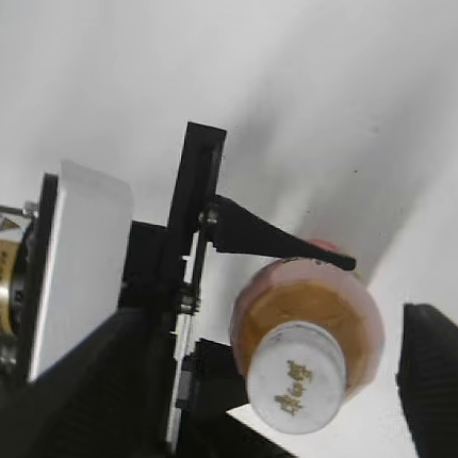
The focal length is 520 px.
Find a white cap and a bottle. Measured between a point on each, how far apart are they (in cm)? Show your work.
White cap: pixel (296, 370), depth ≈ 15.6 cm
Bottle: pixel (306, 329), depth ≈ 16.5 cm
Difference across the image ≈ 1.1 cm
Depth difference = 16.5 − 15.6 = 0.9 cm
Distance = √(difference across the image² + depth difference²) = √(1.1² + 0.9²) = 1.4 cm
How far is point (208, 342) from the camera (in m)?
0.267
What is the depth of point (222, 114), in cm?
37.0
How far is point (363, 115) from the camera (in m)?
0.363
